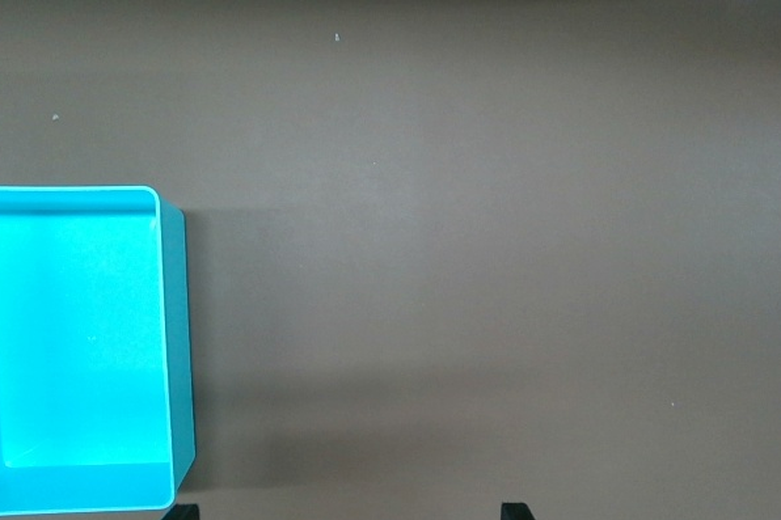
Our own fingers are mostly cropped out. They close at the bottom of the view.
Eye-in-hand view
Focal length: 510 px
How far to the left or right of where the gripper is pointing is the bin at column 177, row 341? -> 211 millimetres left
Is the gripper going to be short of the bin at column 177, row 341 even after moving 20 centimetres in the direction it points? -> yes
